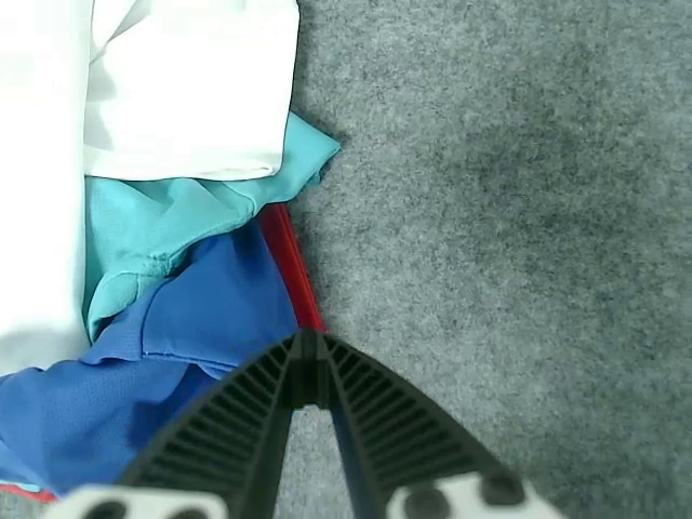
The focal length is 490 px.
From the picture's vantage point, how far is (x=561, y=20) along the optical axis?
24.0 centimetres

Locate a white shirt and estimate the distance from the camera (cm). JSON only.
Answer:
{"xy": [185, 87], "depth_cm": 23.4}

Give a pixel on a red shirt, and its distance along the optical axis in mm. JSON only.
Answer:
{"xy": [293, 270], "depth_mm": 252}

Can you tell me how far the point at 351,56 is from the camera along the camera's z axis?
9.94 inches

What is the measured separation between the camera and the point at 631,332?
23.7 cm

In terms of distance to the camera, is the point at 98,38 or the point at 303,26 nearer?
the point at 98,38

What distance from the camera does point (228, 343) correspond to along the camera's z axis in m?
0.192

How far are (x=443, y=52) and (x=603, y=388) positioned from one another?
18.4 centimetres

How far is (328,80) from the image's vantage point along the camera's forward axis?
0.254 metres

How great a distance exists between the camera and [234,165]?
0.733ft

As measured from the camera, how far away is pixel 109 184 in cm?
21.9

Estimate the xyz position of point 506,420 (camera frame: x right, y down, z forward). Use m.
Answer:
(0.081, 0.080, 0.245)

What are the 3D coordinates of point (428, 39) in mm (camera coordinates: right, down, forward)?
(43, -112, 248)

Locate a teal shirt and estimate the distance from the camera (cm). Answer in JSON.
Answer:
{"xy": [162, 227], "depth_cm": 20.4}

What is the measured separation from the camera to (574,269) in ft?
0.789

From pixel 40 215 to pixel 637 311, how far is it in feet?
0.955

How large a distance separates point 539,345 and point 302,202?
0.459 feet

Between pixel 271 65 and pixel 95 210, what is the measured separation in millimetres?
107

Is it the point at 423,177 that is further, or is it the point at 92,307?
the point at 423,177

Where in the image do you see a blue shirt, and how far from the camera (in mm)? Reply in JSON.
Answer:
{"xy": [185, 324], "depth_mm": 186}

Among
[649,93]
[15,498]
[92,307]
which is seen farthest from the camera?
[15,498]
